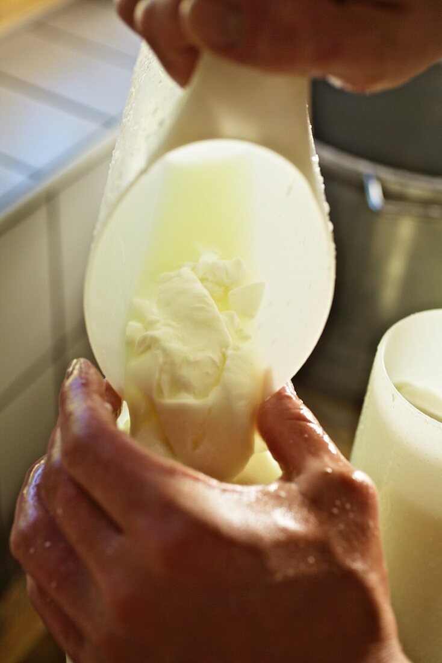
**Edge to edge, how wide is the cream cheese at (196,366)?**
It's about 2.3 inches across.

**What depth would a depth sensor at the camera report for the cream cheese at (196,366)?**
I'd say 18.1 inches.

